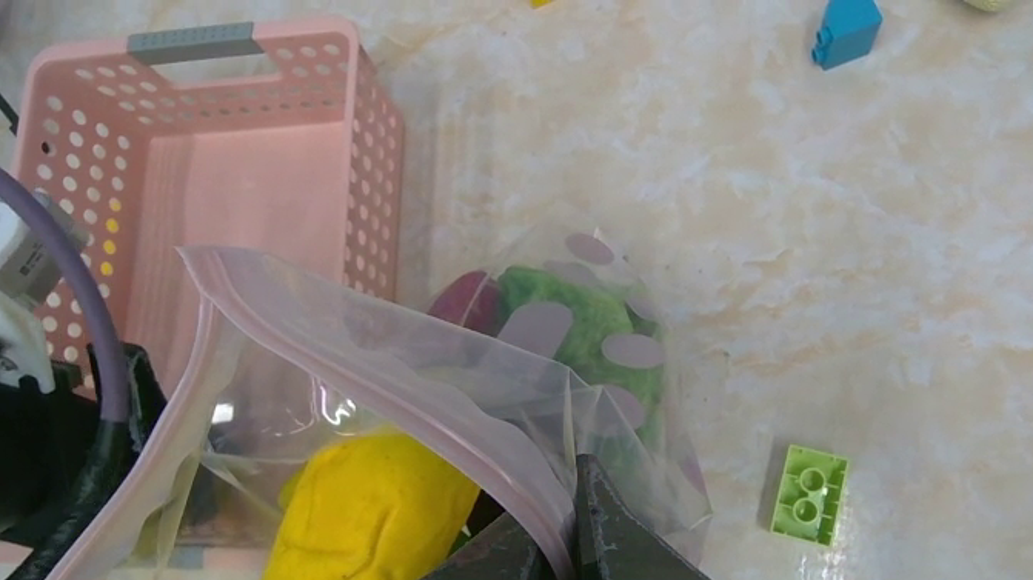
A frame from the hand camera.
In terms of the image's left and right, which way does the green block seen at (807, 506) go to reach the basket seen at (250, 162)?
left
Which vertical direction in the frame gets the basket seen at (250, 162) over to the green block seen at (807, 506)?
down
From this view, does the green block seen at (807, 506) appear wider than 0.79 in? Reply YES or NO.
YES
